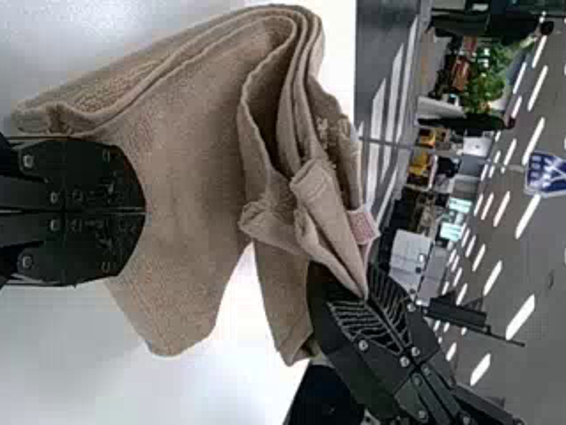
**Question:** Need depth of pixel (372, 388) from the camera. Report lengths in metres.
**Answer:** 0.195

**Question:** Does pixel (377, 394) appear deeper in the image than pixel (561, 284)? True or false?
**Answer:** false

**Question:** Pixel (372, 388) is how far from pixel (367, 229)? Report lengths in metres.
**Answer:** 0.081

**Question:** I need to know which is nearer the camera, pixel (290, 245) or pixel (552, 193).
**Answer:** pixel (290, 245)

**Question:** depth from camera for pixel (367, 229)
Report lengths in metres.
**Answer:** 0.198

**Question:** How far does the camera sit from pixel (329, 139)? Report lengths in metres.
**Answer:** 0.185

